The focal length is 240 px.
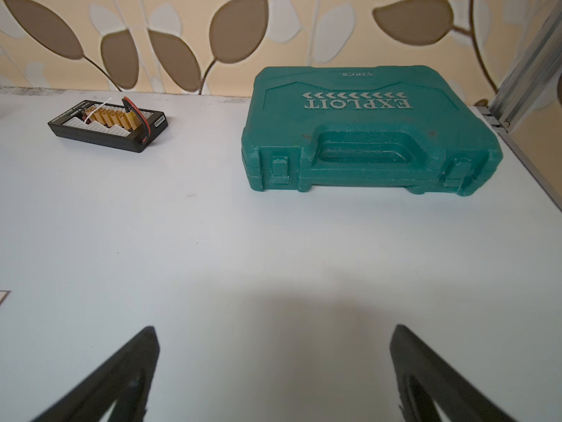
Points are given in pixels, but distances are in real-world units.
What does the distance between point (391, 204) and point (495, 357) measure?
0.130 meters

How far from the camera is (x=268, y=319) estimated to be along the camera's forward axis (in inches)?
6.86

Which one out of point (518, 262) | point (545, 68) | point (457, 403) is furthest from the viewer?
point (545, 68)

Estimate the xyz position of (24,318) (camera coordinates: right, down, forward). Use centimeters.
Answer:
(-19.6, 7.6, 17.0)

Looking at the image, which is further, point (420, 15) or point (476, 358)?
point (420, 15)

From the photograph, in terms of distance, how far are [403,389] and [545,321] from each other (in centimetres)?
16.9

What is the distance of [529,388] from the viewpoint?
0.506ft

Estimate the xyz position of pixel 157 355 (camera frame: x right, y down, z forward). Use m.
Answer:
(-0.052, 0.056, 0.096)

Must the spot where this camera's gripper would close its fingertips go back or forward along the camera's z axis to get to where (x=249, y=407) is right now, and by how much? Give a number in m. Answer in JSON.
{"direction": "forward", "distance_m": 0.048}

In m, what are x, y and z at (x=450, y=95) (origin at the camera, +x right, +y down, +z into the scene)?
(0.186, -0.119, 0.269)

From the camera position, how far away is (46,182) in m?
0.260

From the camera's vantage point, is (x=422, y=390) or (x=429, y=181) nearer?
(x=422, y=390)

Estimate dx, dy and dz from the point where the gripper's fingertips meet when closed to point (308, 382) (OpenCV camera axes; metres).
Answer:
(0.021, 0.052, 0.057)

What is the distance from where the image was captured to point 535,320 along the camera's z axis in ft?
0.588

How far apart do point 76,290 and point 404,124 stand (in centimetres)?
32.2

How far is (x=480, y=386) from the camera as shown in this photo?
0.506 feet

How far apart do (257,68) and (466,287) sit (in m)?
0.378

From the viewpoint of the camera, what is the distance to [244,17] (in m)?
0.340

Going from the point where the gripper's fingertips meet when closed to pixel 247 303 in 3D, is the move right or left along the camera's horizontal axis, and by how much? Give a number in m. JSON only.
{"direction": "left", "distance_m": 0.022}

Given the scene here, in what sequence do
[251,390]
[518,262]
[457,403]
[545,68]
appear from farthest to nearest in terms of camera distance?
[545,68], [518,262], [251,390], [457,403]

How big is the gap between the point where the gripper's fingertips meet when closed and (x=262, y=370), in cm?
7.7

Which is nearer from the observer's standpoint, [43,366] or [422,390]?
[422,390]

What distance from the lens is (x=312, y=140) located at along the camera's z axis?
220 millimetres

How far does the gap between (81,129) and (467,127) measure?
0.444 m

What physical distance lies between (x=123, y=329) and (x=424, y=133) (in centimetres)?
29.5

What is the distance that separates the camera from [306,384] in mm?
152

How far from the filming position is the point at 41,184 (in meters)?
0.259
